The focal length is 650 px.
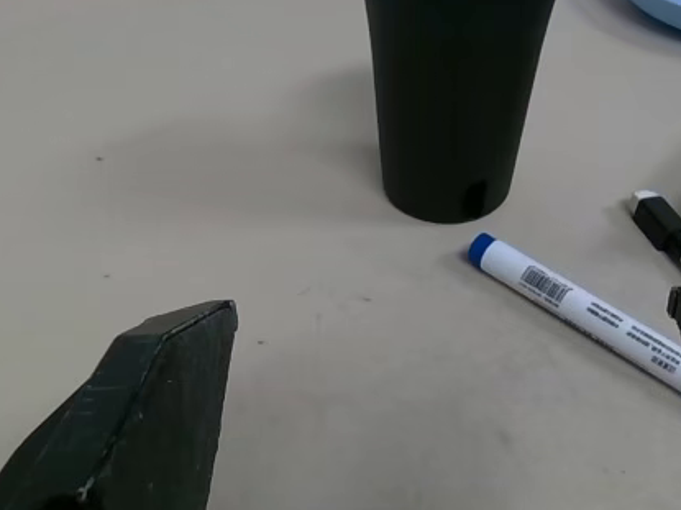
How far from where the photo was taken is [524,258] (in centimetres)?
25.1

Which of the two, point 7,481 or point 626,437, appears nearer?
point 7,481

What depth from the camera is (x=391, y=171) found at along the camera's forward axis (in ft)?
0.922

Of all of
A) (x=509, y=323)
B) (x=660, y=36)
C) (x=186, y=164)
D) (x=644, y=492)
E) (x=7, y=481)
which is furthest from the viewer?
(x=660, y=36)

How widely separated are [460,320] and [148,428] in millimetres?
187

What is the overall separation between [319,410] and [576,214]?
147 mm

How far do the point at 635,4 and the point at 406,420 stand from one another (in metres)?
0.342

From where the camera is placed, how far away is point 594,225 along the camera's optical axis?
277 millimetres

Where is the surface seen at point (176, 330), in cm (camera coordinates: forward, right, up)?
(8.3, -2.0, -0.9)

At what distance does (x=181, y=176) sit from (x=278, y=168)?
45 mm

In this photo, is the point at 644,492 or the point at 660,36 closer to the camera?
the point at 644,492

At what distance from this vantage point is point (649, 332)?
0.222 metres

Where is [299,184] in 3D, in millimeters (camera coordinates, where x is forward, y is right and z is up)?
(302, -18, 33)

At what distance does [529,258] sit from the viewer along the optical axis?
0.828 feet

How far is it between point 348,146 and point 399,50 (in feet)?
0.296

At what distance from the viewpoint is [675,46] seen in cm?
38.4

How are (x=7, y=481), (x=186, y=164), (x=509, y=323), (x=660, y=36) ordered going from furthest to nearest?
(x=660, y=36) > (x=186, y=164) > (x=509, y=323) > (x=7, y=481)

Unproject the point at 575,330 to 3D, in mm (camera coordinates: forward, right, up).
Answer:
(239, 89, -29)

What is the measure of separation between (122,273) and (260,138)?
0.329ft

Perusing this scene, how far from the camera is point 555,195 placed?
0.954ft

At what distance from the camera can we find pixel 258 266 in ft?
0.879

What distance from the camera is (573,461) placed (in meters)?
0.205

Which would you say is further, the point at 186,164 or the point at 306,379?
the point at 186,164
